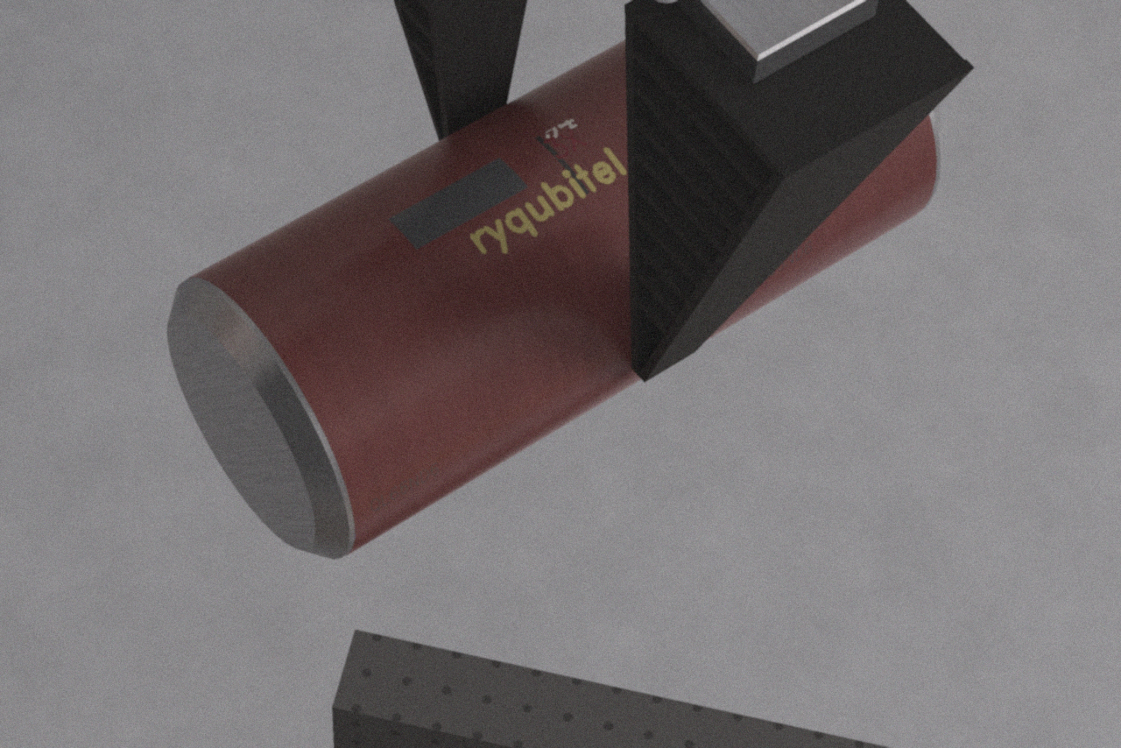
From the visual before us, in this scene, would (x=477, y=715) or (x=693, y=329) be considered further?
(x=477, y=715)

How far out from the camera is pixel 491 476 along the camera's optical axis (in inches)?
79.69

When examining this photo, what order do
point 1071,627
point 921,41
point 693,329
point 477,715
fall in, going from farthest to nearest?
point 1071,627 → point 477,715 → point 693,329 → point 921,41

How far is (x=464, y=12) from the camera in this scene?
490mm

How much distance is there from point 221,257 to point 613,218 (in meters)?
1.643

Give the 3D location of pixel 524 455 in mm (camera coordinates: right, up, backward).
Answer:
(-25, -56, -2034)

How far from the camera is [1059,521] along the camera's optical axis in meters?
2.025

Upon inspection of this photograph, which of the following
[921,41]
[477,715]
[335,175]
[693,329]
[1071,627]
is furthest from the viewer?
[335,175]

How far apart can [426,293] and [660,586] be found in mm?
1517

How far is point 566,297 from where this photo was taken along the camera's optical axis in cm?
48.5

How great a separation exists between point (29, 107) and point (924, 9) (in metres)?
0.682

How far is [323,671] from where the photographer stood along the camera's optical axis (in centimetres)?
193.8

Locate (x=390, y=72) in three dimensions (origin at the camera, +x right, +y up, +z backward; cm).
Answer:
(-12.7, 22.6, -221.0)

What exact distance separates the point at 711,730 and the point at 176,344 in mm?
205

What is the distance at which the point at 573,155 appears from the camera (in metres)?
0.492

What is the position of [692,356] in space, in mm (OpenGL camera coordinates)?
(93, 12, -2085)

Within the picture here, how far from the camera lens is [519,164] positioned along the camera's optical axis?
1.609ft

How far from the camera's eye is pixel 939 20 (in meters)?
2.262

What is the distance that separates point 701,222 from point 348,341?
0.069 m

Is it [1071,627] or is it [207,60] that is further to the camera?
[207,60]

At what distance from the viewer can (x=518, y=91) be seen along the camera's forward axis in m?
2.206

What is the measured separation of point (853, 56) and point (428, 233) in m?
0.099
